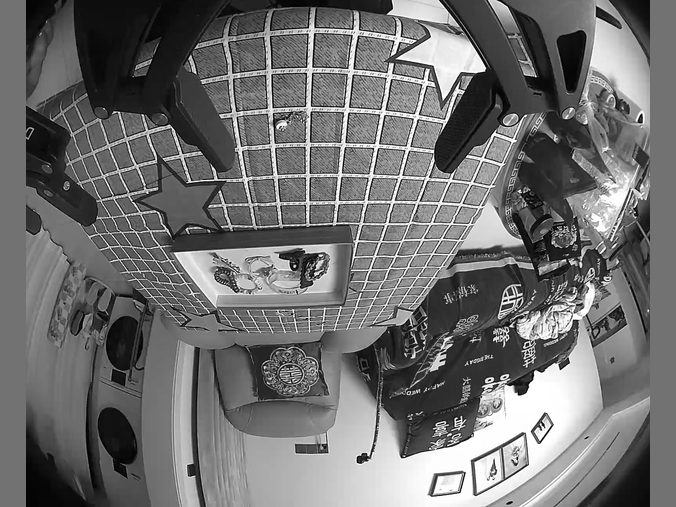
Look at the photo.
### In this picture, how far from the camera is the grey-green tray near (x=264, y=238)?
roughly 0.336 meters

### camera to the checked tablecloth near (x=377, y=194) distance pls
roughly 0.317 meters

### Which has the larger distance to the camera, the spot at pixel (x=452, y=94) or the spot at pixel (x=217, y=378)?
the spot at pixel (x=217, y=378)

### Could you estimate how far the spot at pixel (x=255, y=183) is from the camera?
roughly 0.285 meters

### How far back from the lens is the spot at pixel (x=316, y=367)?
roughly 1.172 meters

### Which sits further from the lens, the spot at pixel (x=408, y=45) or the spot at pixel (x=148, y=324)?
the spot at pixel (x=148, y=324)

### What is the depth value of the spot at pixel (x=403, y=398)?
roughly 1.402 meters

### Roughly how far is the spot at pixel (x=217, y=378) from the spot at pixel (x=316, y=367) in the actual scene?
roughly 0.679 meters

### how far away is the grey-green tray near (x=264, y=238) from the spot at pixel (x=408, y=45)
roughly 0.303 meters

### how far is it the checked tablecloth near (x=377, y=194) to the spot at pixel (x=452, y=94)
roughly 0.166 meters

